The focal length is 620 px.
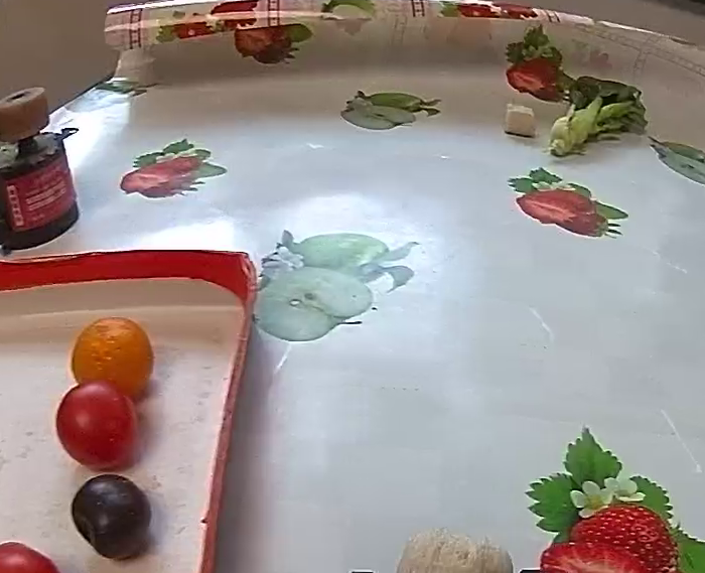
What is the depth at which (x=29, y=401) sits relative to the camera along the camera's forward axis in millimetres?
246

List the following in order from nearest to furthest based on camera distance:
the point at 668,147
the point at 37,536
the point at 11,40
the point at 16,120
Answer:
the point at 37,536, the point at 16,120, the point at 668,147, the point at 11,40

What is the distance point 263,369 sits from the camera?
264mm

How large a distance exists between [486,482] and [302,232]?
190 mm

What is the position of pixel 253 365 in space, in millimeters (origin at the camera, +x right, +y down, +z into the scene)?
(-43, 33, 267)

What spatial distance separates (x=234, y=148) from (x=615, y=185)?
28.1 cm

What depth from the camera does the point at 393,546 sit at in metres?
0.195

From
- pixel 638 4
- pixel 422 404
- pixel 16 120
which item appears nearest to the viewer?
pixel 422 404

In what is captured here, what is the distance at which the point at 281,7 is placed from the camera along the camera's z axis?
1.688 ft

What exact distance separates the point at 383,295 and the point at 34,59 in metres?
1.493

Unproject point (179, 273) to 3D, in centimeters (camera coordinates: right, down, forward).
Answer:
(-8.2, -0.9, 28.8)

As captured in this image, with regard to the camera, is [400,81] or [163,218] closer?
[163,218]

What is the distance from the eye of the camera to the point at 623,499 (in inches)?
8.21

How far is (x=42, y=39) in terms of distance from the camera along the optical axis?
1350 millimetres

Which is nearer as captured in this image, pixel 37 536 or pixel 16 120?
pixel 37 536

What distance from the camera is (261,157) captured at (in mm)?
439

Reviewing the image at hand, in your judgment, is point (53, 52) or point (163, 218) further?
point (53, 52)

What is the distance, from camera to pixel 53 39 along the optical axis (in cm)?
135.0

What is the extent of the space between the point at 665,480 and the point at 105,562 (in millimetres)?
215

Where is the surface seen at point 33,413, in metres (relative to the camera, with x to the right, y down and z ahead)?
(-0.139, 0.047, 0.240)

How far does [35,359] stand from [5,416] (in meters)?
0.036

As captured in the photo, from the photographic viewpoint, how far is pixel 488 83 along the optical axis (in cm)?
58.4

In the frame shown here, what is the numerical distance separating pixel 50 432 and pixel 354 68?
462mm
